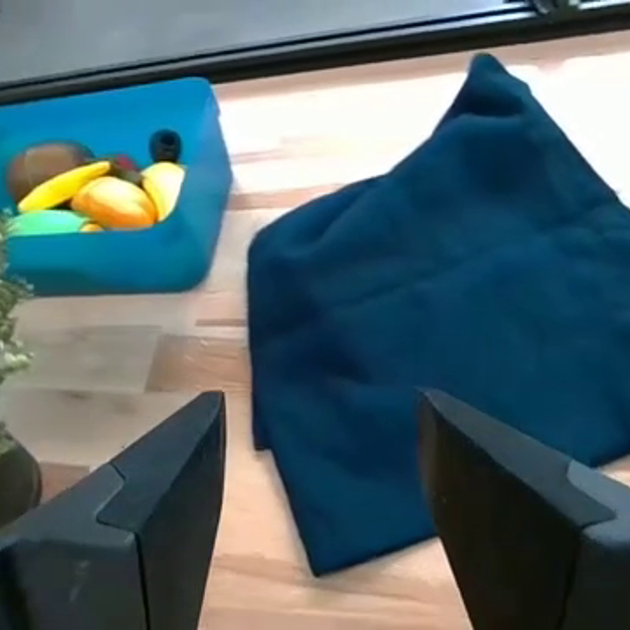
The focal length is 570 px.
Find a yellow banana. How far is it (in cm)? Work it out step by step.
Location: (63, 188)
Endpoints: (18, 210), (108, 164)
Span in the image = √((108 - 18)² + (210 - 164)²) = 101 px
Physical span ≈ 6.7 cm
Depth = focal length × physical span / span in the image = 570 × 6.7 / 101 = 37.8 cm
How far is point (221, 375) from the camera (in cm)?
31.5
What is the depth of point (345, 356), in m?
0.29
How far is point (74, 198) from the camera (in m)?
0.37
